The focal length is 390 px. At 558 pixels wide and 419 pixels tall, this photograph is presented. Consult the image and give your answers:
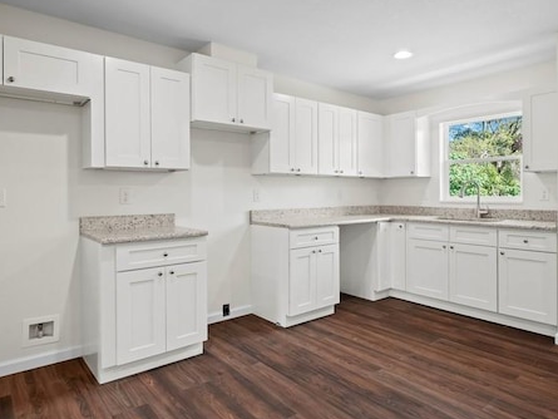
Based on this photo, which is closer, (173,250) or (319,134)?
(173,250)

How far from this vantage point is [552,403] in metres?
2.12

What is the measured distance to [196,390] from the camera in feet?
7.98

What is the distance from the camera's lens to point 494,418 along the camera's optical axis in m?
2.00

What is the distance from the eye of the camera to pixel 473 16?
269 cm

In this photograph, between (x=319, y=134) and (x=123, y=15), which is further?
(x=319, y=134)

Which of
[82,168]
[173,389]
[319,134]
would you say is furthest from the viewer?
[319,134]

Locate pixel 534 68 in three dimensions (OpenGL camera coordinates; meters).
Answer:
(2.50, 1.38, -3.62)

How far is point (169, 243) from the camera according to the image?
2.76 m

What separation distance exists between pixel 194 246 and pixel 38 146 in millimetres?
1259

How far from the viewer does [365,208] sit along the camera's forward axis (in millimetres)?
4990

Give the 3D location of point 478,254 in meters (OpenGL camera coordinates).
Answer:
(1.85, -0.41, -3.50)

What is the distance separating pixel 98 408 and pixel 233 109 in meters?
2.32

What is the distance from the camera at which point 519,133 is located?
3.90 meters

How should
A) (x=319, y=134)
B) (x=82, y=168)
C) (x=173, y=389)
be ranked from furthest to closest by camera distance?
(x=319, y=134) → (x=82, y=168) → (x=173, y=389)

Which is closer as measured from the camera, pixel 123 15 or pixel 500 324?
pixel 123 15

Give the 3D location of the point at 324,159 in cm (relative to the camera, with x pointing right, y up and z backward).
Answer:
(49, 53, -415)

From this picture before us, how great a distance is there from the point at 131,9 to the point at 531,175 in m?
3.76

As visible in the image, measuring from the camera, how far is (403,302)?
416 centimetres

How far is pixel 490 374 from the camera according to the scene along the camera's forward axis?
248 centimetres

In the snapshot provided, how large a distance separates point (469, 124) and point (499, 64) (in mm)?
820

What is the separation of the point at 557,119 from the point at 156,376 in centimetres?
358

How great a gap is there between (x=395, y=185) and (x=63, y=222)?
3.73 m
